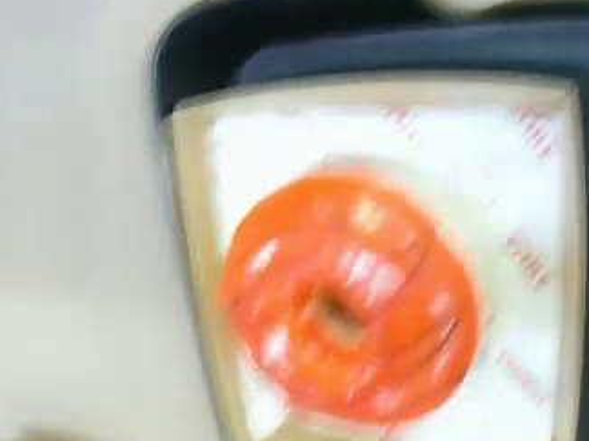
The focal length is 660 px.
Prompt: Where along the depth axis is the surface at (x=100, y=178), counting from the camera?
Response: The distance between the lens and the surface at (x=100, y=178) is 0.298 meters.

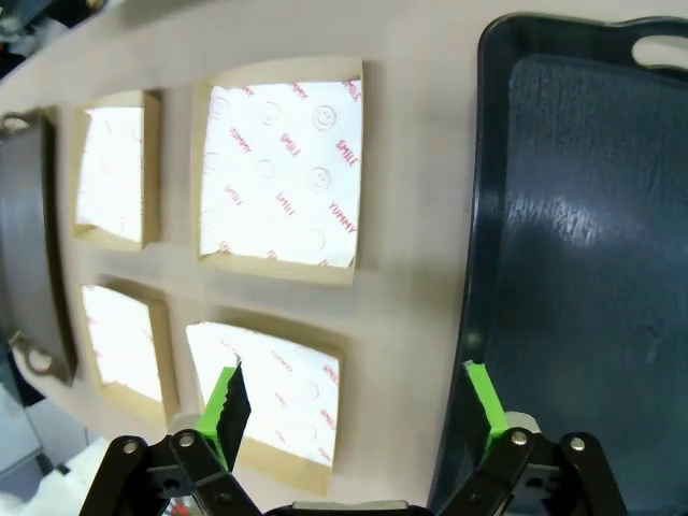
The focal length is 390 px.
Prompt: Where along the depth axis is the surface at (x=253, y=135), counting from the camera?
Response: The distance between the lens and the surface at (x=253, y=135) is 0.281 meters.

